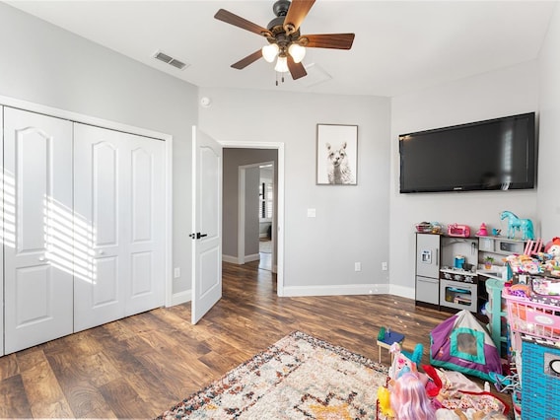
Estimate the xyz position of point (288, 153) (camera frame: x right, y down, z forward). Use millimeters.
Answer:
(109, -779, 3725)

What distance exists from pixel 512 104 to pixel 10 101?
475 centimetres

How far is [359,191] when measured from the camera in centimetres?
383

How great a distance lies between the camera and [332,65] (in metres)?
2.99

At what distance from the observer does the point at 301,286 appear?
373cm

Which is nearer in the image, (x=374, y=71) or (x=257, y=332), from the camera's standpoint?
(x=257, y=332)

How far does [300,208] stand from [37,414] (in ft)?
9.91

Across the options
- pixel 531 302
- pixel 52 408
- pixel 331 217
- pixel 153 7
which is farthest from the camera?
pixel 331 217

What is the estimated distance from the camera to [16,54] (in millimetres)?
2165

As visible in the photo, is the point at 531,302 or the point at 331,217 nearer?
the point at 531,302

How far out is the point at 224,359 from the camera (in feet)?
7.07

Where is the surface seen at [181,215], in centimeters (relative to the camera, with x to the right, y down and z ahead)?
(-125, 7, 340)

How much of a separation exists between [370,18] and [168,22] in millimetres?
1703

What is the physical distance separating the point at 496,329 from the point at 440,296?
1113mm

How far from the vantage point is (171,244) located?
129 inches

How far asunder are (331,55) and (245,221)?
3.73m

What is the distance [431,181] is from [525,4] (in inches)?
69.9

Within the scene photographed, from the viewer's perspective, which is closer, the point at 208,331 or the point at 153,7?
the point at 153,7

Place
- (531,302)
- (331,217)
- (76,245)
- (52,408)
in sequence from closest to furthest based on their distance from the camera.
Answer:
(531,302) < (52,408) < (76,245) < (331,217)

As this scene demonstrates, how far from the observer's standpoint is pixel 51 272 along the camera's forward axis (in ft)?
7.84

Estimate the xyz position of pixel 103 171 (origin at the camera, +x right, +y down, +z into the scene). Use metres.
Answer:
(-1.80, -0.39, 2.72)

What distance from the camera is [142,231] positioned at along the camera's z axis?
305cm

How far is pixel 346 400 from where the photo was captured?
170 centimetres
